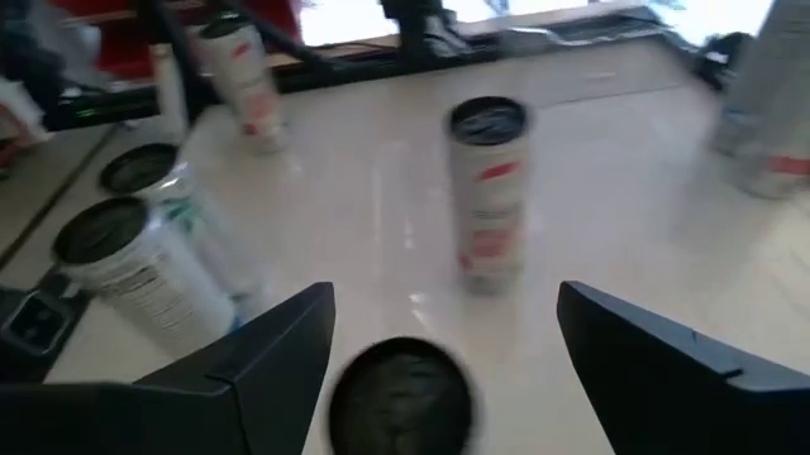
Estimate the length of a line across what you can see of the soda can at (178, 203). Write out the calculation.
True size ≈ 13.2 cm
Edge pixels: (123, 154), (253, 270)
Apparent size = √((253 − 123)² + (270 − 154)²) = 174 px
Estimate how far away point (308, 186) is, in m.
0.492
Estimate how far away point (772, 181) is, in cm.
36.4
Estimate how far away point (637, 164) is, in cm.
43.9
